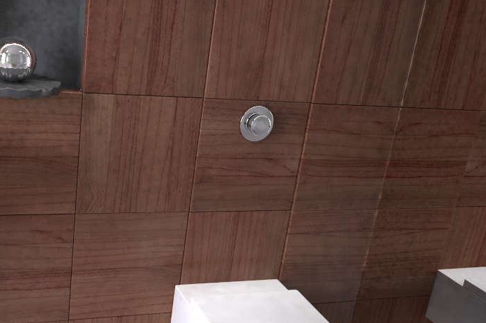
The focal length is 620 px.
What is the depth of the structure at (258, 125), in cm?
165.1
